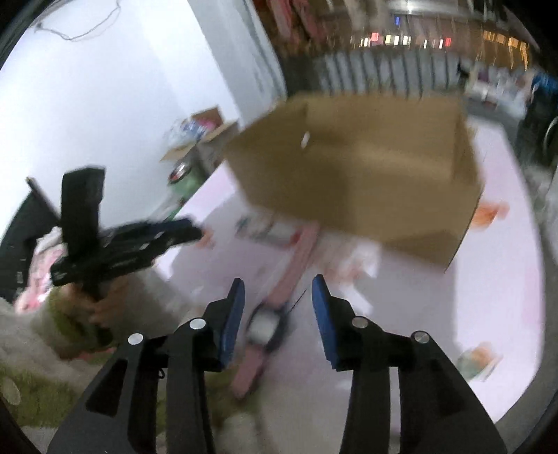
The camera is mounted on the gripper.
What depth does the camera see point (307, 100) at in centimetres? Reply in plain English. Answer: I'd say 34.7 cm.
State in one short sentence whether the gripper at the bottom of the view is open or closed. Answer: The gripper is open.
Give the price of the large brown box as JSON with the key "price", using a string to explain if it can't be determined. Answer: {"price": "can't tell from the photo"}
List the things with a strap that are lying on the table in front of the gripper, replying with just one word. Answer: Watch
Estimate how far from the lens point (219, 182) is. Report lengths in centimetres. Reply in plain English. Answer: Estimated at 44.1 cm.
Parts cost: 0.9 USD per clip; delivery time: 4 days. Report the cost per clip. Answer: 0.9 USD per clip
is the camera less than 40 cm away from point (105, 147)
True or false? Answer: False
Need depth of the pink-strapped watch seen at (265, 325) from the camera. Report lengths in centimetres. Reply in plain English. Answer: About 19.7 cm from the camera.
